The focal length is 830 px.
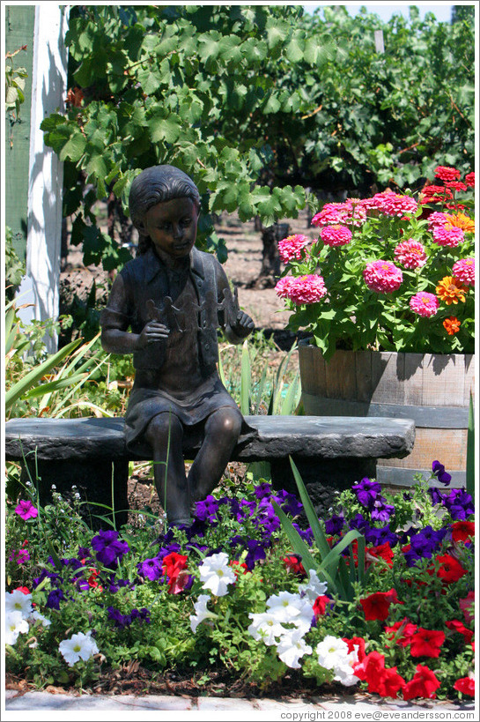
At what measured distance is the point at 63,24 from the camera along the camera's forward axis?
5164 millimetres

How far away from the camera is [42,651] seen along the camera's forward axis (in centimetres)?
231

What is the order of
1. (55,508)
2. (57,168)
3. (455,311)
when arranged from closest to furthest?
1. (55,508)
2. (455,311)
3. (57,168)

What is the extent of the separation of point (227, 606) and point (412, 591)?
526mm

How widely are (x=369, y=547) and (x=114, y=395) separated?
2331 millimetres

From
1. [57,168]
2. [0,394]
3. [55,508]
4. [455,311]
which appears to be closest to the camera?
[0,394]

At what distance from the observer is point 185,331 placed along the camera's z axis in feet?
9.71

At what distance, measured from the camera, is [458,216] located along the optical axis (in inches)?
152

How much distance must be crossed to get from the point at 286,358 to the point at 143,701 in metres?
2.66

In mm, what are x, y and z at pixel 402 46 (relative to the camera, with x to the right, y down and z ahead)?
(1674, -3248, 8555)

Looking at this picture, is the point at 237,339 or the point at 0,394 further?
the point at 237,339

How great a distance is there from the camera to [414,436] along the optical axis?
10.5ft

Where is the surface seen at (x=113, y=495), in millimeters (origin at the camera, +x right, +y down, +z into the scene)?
(-459, 488, 2996)

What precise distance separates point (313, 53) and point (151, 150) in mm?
1107

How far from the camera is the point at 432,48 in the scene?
7953 millimetres

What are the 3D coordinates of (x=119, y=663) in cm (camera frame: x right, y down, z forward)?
(-33, 82, 225)

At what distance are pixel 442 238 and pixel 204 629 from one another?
2.09m

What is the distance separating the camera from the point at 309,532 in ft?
8.66

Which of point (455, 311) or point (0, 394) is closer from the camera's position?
point (0, 394)

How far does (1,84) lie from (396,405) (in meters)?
2.21

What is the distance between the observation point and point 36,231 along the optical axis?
16.5 ft

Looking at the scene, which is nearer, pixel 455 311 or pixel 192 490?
pixel 192 490

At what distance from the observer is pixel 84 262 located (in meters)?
5.05
